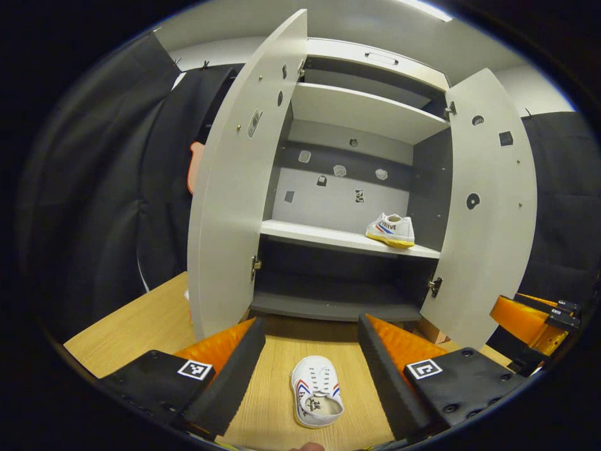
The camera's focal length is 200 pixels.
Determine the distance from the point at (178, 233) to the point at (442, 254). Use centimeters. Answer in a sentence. A straight line from the point at (178, 233) to the point at (442, 254) would be 106.4 centimeters long.
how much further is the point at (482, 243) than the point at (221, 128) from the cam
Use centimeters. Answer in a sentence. The depth offset of the point at (482, 243) relative to the point at (221, 128) is 11.1 centimeters.
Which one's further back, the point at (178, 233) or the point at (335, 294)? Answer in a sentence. Looking at the point at (178, 233) and the point at (335, 294), the one further back is the point at (178, 233).
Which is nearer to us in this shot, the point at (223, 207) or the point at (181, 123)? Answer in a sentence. Checking the point at (223, 207) against the point at (181, 123), the one with less depth is the point at (223, 207).
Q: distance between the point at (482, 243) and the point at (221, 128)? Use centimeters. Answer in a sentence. The distance from the point at (482, 243) to the point at (221, 128) is 46.9 centimeters.
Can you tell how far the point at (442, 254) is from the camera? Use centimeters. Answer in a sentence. The point at (442, 254) has a depth from the camera of 39.6 centimeters.
